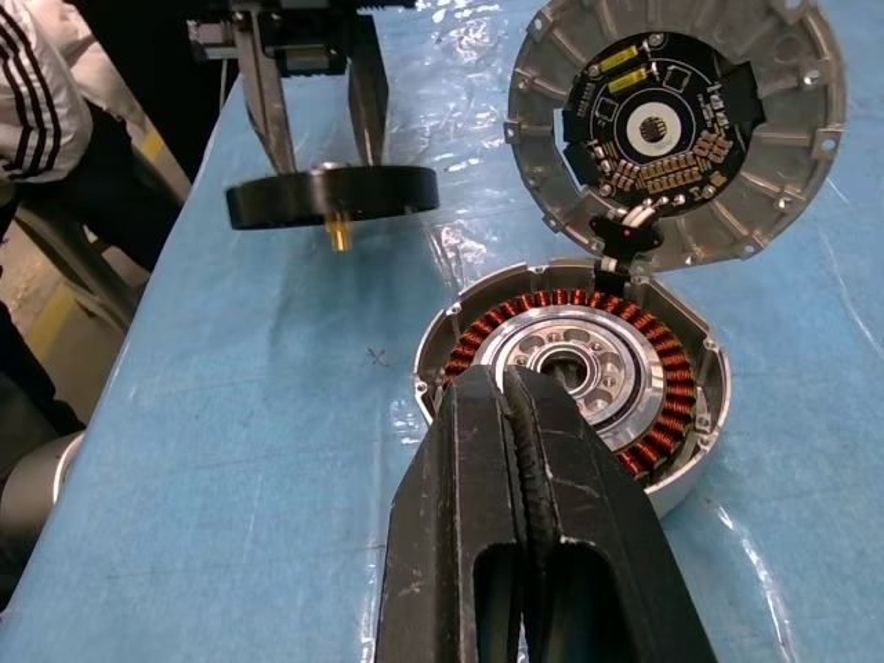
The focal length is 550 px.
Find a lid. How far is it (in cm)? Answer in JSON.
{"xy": [698, 111], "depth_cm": 14.7}
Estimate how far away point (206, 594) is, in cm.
17.1
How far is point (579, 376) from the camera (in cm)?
17.2
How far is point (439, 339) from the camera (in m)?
0.18
